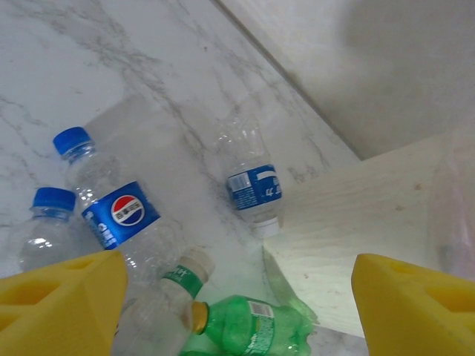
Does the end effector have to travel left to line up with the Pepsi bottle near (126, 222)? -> yes
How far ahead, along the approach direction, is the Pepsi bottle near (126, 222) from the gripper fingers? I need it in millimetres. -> 124 millimetres
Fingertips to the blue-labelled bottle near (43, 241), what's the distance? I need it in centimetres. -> 22 centimetres
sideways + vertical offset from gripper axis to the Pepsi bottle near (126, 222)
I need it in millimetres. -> 96 millimetres left, then 82 millimetres down
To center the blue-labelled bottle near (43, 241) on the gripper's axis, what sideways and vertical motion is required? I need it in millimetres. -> 166 millimetres left, then 94 millimetres down
